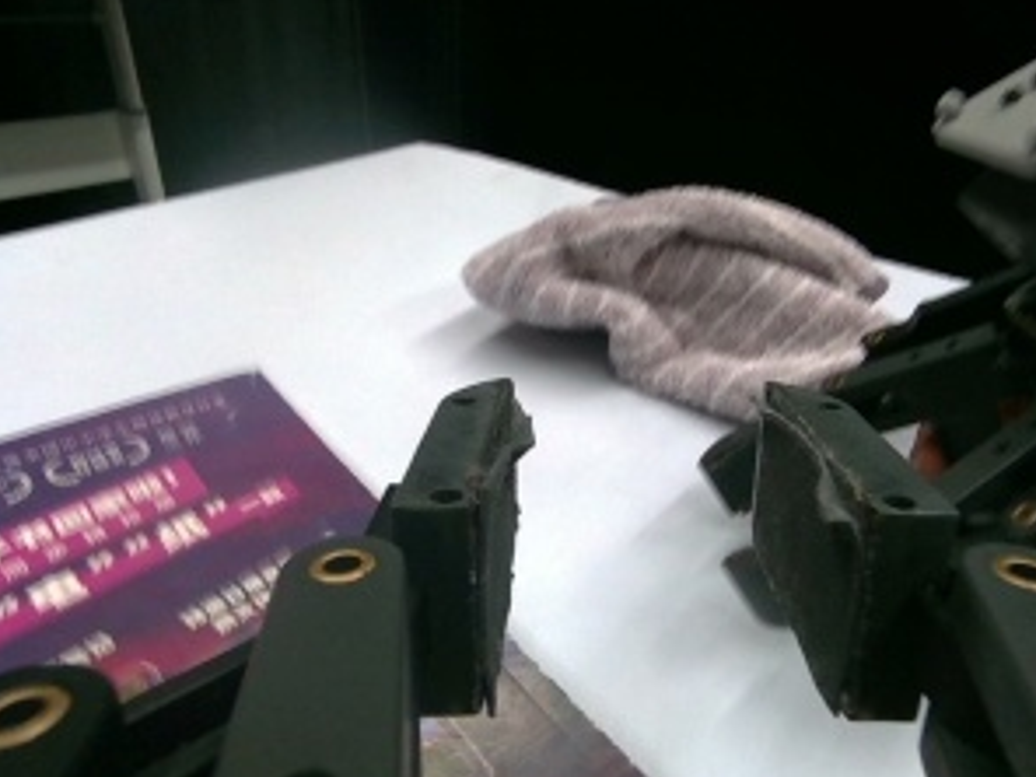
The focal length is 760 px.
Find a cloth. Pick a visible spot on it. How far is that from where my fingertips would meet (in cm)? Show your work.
Where the fingertips would meet: pixel (628, 453), depth: about 11.4 cm
Cloth: pixel (726, 288), depth: about 30.6 cm
Forward = object depth - fingertip depth = 30.6 - 11.4 = 19.2 cm
Right of the fingertips: about 5.6 cm
Down from the fingertips: about -5.4 cm
Total distance = sqrt(forward^2 + right^2 + down^2) = sqrt(19.2^2 + 5.6^2 + (-5.4)^2) = 20.7 cm
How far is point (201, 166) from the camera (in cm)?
188.9
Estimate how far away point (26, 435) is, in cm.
24.4
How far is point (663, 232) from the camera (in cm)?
29.5
